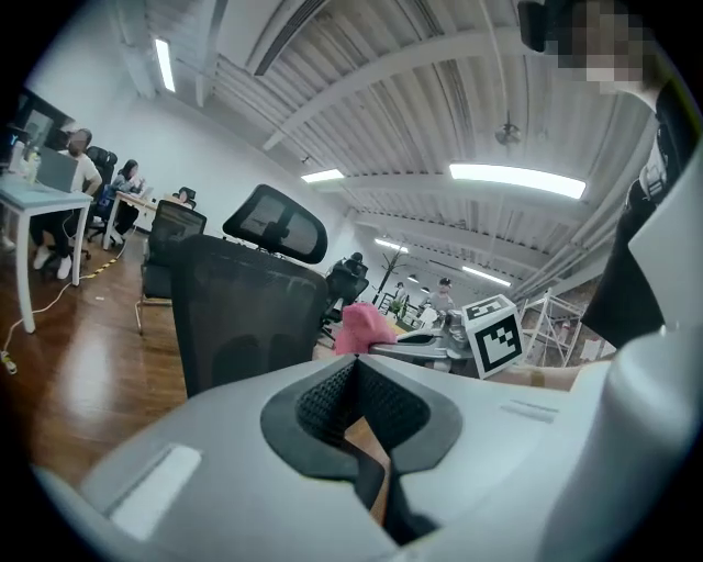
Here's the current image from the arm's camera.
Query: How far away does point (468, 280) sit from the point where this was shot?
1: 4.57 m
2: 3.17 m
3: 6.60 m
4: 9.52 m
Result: 1: 4.57 m
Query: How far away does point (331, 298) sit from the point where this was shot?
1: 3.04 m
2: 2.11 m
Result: 2: 2.11 m
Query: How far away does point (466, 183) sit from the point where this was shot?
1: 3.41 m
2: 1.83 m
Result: 2: 1.83 m
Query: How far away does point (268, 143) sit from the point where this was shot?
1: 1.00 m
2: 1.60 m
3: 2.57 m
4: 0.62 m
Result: 3: 2.57 m
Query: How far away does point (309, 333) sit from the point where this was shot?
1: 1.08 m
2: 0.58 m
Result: 2: 0.58 m
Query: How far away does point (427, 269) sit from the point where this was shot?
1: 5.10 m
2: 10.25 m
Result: 1: 5.10 m
